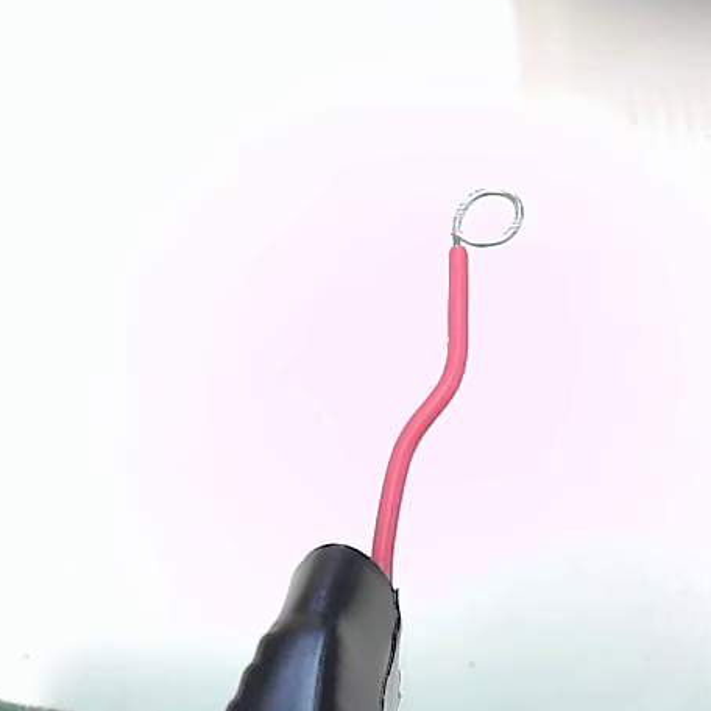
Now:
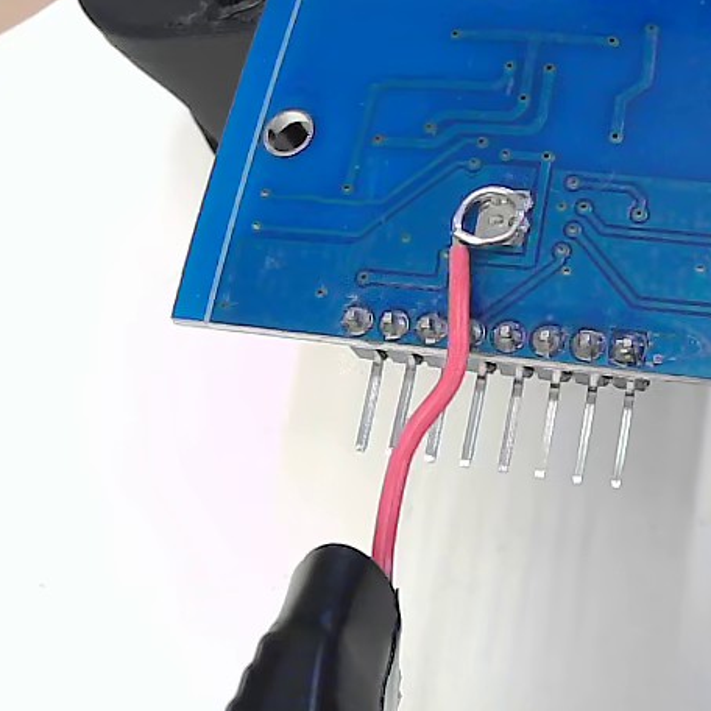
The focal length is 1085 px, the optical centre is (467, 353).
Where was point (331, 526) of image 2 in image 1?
[582, 148]
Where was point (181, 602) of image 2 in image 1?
[459, 220]
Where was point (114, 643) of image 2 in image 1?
[394, 265]
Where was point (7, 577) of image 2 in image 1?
[260, 242]
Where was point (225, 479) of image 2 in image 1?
[482, 131]
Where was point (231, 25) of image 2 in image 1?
out of view
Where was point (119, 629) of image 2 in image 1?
[397, 253]
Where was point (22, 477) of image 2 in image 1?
[269, 164]
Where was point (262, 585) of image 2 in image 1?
[533, 195]
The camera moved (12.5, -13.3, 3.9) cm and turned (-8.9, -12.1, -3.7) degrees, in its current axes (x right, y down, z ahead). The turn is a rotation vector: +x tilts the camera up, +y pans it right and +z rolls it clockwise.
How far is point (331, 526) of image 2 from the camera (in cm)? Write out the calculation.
Same point in image 1: (582, 148)
Lens distortion: small
Without the rotation = (582, 148) rotated by (8.9, 12.1, 3.7) degrees = (854, -32)
Parallax in y = -32 − 526 = -558 px
Pixels from centre = -32 − 353 = -385 px
Depth = (focal length × move down − pixels from centre × move ahead) / parallax = (1085 × (-13.3) − (-385) × 3.9) / (-558) = (-14430.5 − (-1501.5)) / (-558) = -12929 / (-558) = 23.2 cm
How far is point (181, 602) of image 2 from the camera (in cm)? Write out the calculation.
Same point in image 1: (459, 220)
Lens distortion: too large to triangulate
Estimated depth ≈ 22.9 cm
